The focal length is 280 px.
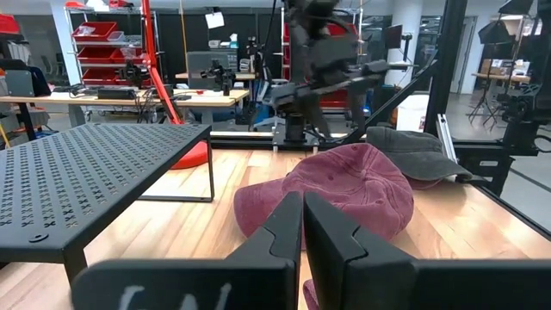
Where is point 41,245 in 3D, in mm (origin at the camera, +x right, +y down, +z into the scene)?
(-141, 53, 165)

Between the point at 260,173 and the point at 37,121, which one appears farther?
the point at 37,121

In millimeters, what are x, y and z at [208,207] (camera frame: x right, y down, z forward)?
(-119, 85, 481)

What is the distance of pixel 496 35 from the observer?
4257 mm

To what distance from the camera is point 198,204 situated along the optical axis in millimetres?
490

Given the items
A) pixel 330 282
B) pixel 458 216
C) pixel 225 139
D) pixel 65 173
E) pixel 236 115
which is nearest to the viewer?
pixel 330 282

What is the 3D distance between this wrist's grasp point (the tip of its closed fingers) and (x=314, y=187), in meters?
0.30

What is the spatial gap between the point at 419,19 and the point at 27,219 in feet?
16.58

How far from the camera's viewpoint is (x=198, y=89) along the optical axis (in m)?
2.61

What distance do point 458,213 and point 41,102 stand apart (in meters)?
2.71

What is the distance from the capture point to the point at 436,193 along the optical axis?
1.750 feet

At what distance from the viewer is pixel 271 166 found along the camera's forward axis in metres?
0.66

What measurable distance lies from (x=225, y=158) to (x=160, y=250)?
36.0 cm

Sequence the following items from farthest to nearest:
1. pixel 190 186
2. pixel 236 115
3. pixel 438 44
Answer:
pixel 236 115 → pixel 438 44 → pixel 190 186

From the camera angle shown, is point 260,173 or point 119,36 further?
point 119,36

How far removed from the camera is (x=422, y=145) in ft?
1.95

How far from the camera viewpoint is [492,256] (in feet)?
1.19

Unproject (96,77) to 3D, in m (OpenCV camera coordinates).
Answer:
(-1.673, -0.745, 2.552)

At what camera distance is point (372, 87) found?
1.419 feet

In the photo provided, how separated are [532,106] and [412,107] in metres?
3.07

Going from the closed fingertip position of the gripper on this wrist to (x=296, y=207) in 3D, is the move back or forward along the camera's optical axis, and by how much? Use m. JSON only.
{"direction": "back", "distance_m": 0.021}

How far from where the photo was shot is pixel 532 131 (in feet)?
2.38

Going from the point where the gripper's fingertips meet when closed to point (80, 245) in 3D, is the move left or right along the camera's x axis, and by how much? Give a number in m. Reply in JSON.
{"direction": "left", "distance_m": 0.136}

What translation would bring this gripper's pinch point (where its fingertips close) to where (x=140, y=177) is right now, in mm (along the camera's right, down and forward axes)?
(-139, 0, 152)

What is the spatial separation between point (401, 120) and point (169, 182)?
356.6 centimetres

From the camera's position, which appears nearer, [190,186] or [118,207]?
[118,207]

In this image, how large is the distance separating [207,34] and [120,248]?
446.7 centimetres
